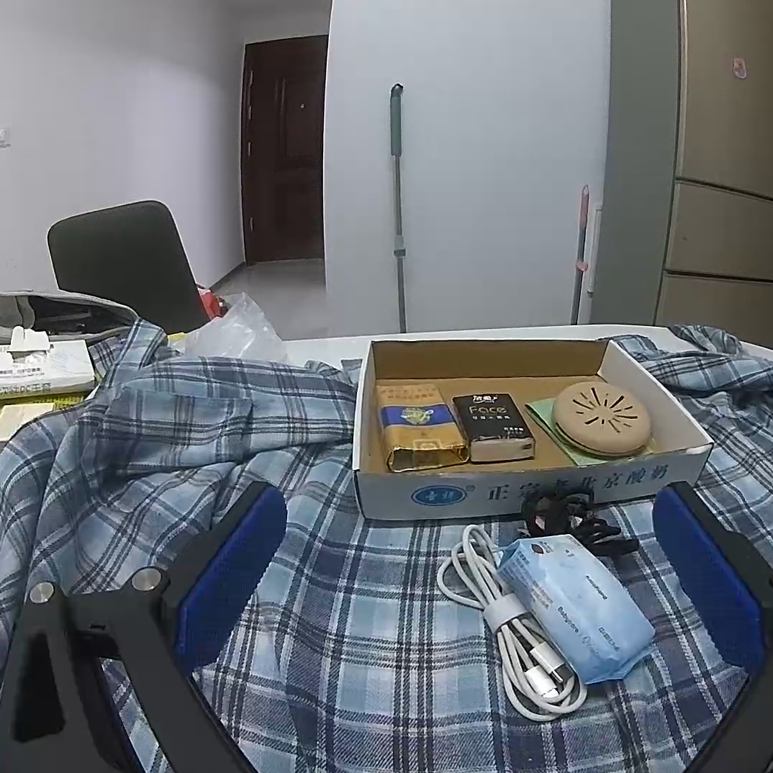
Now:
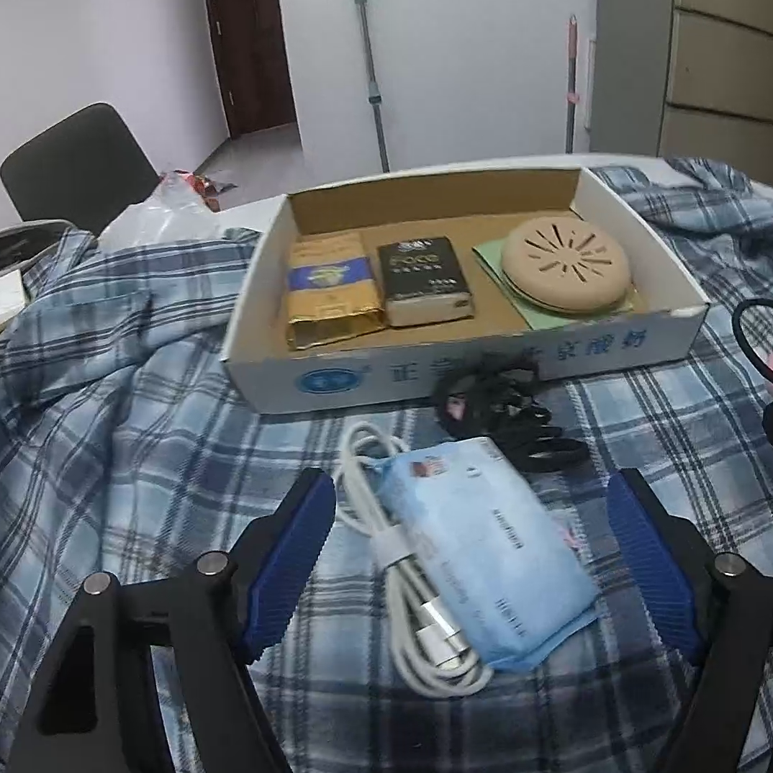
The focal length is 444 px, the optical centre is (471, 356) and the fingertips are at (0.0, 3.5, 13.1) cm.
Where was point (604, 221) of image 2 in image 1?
[628, 384]
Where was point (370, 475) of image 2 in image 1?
[485, 561]
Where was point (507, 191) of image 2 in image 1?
[551, 359]
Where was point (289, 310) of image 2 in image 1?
[389, 440]
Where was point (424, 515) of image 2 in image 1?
[543, 578]
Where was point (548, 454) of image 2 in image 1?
[606, 550]
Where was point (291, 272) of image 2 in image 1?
[383, 409]
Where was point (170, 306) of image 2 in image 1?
[270, 419]
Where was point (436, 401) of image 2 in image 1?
[523, 515]
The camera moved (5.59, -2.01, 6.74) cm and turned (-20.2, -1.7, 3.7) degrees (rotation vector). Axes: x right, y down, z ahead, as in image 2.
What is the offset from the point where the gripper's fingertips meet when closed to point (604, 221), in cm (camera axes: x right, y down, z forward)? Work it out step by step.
Match in image 1: (628, 384)
Lens distortion: small
Corrected for the turn = (628, 384) rotated by (20.2, 1.7, -3.7) degrees = (647, 212)
Disparity in x = 647 − 604 = 43 px
Pixels from centre = 647 − 471 = 176 px
Depth = (focal length × move right − pixels from centre × move ahead) / disparity = (444 × 5.59 − 176 × 6.74) / 43 = (2481.96 − 1186.24) / 43 = 1295.72 / 43 = 30.1 cm
Right of the camera ≈ 9.7 cm
Down from the camera ≈ -9.8 cm
From the fingertips = (right, down, depth) − fingertips = (9.7, -9.8, 30.1) − (0.0, 3.5, 13.1) = (9.7, -13.3, 17.0) cm
Between the fingers? no
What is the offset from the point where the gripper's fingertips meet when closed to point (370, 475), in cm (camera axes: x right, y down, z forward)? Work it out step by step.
Match in image 1: (485, 561)
Lens distortion: large, but it mostly cancels out here
Corrected for the turn = (485, 561) rotated by (20.2, 1.7, -3.7) degrees = (504, 390)
Disparity in x = 504 − 370 = 134 px
Pixels from centre = 504 − 471 = 33 px
Depth = (focal length × move right − pixels from centre × move ahead) / disparity = (444 × 5.59 − 33 × 6.74) / 134 = (2481.96 − 222.42) / 134 = 2259.54 / 134 = 16.9 cm
Right of the camera ≈ -4.0 cm
Down from the camera ≈ 4.7 cm
From the fingertips = (right, down, depth) − fingertips = (-4.0, 4.7, 16.9) − (0.0, 3.5, 13.1) = (-4.0, 1.2, 3.8) cm
Between the fingers? no
